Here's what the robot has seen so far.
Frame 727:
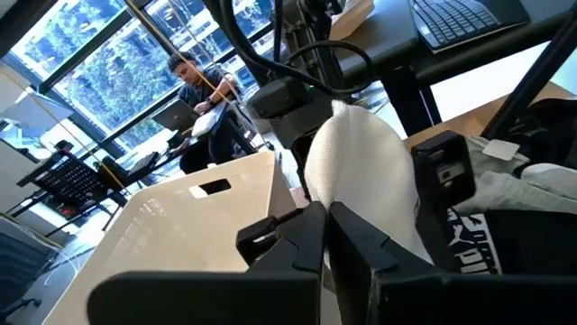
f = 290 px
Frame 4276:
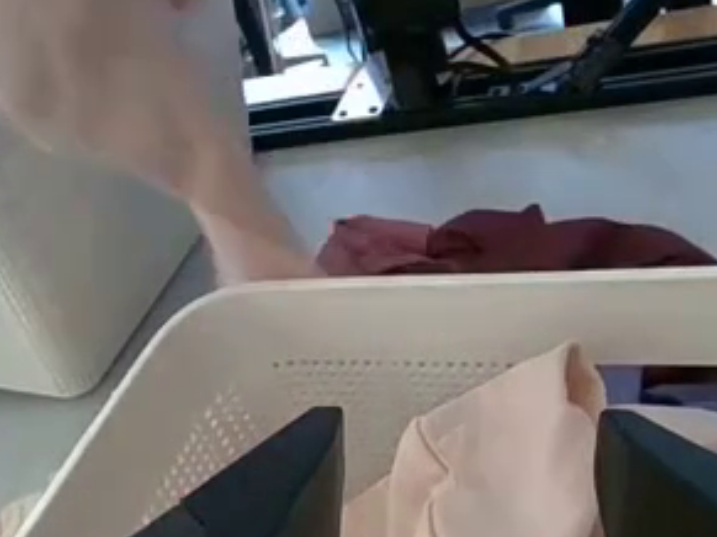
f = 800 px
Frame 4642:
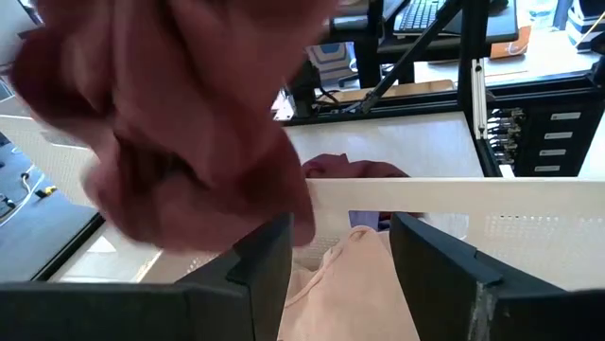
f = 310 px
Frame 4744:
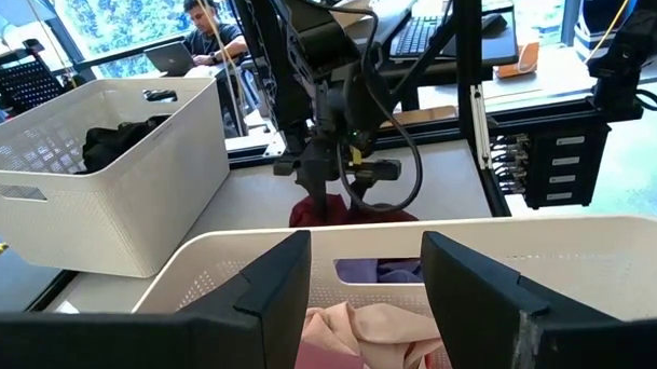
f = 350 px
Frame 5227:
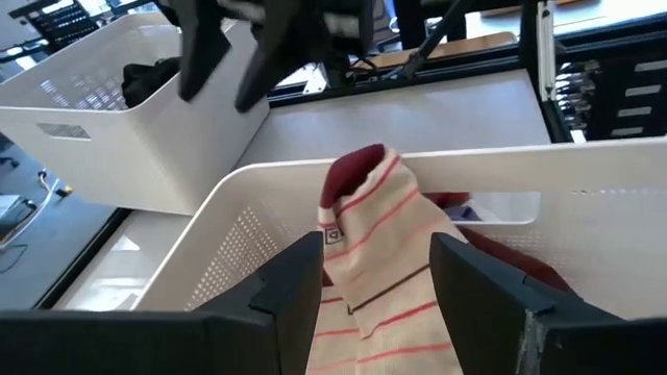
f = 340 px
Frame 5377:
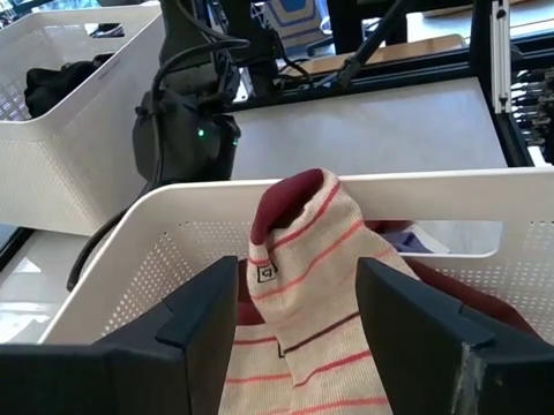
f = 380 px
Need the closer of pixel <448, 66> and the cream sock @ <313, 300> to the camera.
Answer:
cream sock @ <313, 300>
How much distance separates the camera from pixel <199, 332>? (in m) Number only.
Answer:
0.07
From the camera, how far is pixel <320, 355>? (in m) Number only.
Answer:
0.17
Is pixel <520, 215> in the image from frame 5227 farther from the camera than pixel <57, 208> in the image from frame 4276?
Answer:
no
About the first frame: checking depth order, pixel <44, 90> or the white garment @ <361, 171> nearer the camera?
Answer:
white garment @ <361, 171>
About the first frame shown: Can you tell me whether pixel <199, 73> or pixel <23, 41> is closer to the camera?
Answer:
pixel <199, 73>
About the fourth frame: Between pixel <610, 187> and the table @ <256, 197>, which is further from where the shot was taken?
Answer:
pixel <610, 187>
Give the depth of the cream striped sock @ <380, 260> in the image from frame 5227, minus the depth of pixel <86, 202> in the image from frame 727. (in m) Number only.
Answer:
-1.91
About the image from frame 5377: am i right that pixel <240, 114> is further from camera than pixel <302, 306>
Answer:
yes
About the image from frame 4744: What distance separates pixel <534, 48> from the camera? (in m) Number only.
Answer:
2.76
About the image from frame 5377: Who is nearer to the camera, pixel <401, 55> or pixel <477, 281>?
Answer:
pixel <477, 281>
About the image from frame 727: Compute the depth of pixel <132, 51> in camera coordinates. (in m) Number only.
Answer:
3.01
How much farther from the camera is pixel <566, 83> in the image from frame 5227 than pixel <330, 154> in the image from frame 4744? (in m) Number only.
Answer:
0.18
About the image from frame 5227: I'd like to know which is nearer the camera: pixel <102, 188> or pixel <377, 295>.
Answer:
pixel <377, 295>
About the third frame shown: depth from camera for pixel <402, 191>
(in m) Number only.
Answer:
0.20
